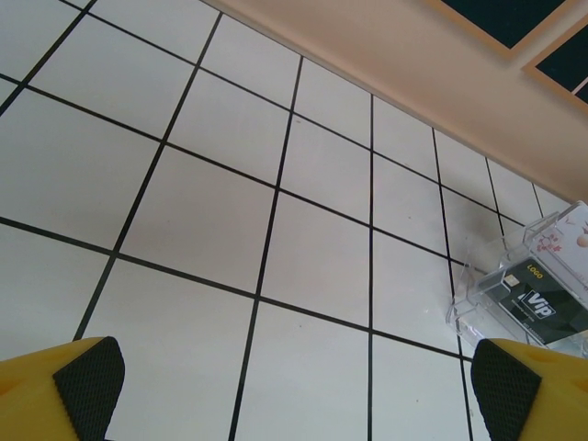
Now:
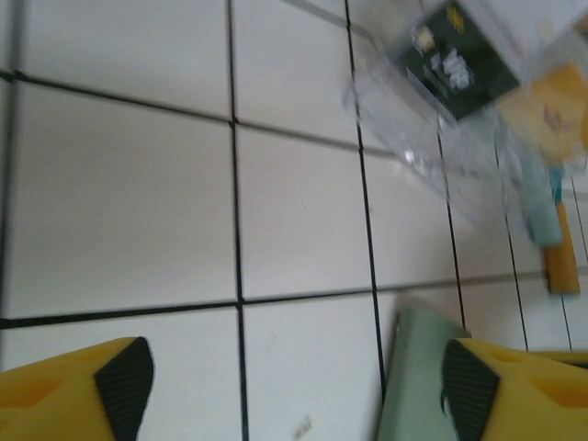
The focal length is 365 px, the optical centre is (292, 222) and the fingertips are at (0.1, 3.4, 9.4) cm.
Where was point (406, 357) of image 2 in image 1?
out of view
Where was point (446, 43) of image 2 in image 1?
[530, 288]
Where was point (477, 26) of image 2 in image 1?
[555, 278]
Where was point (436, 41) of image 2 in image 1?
[521, 285]
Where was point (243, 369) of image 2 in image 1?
out of view
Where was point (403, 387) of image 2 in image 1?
out of view
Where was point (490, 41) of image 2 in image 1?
[568, 290]
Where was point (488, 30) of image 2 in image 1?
[566, 282]
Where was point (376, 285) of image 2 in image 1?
out of view
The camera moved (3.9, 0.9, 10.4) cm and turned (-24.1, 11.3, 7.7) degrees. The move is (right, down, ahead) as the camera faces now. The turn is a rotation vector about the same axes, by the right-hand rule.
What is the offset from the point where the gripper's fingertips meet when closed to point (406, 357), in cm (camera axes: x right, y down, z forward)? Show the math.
In image 1: out of view, so can't triangulate
Depth by eye ~ 23.2 cm
Right of the camera = (x - centre x) * depth / focal length = (406 - 292) * 23.2 / 365 = 7.2 cm
Down from the camera = (y - centre y) * depth / focal length = (357 - 222) * 23.2 / 365 = 8.6 cm
Offset = (right, down, depth) - fingertips = (7.2, 8.6, 23.2) - (0.1, 3.4, 9.4) = (7.1, 5.2, 13.8) cm
Would closing now pinch that exact spot? no
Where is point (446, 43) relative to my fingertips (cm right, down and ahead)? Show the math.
In image 1: (530, 288)
Lens distortion: small
With the camera's turn undone = (530, 288) rotated by (24.1, -11.3, -7.7) degrees = (439, 107)
Shift in y = 107 - 43 = 64 px
Pixels from centre = 107 - 222 = -115 px
Depth = (focal length * move down - pixels from centre * move ahead) / shift = (365 * 0.9 - (-115) * 10.4) / 64 = (328.5 - (-1196)) / 64 = 1524.5 / 64 = 23.8 cm
Right of the camera ~ 10.3 cm
Down from the camera ~ -11.9 cm
Offset = (right, down, depth) - fingertips = (10.3, -11.9, 23.8) - (0.1, 3.4, 9.4) = (10.2, -15.3, 14.4) cm
Would closing now pinch that exact spot? no
